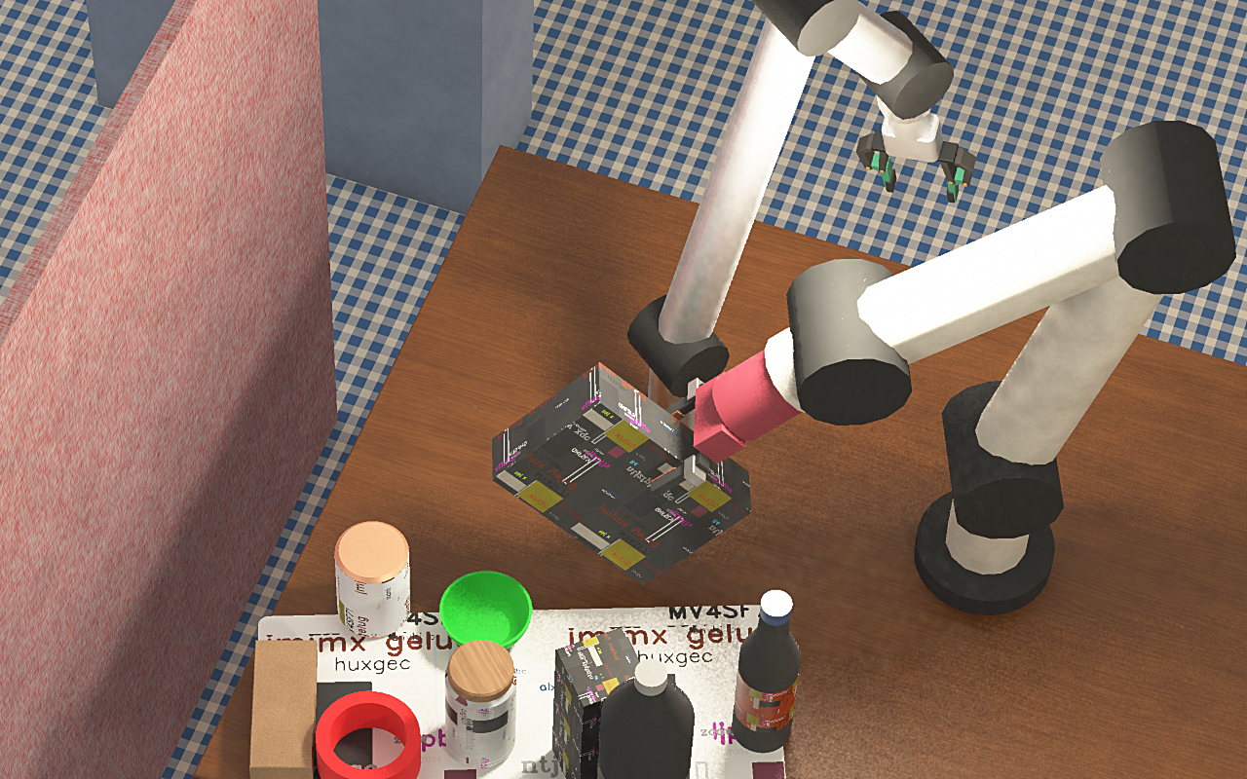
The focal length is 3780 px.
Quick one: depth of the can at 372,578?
3.76 m
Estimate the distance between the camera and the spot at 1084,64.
5.20 m
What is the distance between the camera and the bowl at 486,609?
3.86 m
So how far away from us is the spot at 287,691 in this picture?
3.76 m
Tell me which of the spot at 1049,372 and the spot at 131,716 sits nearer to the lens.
The spot at 1049,372
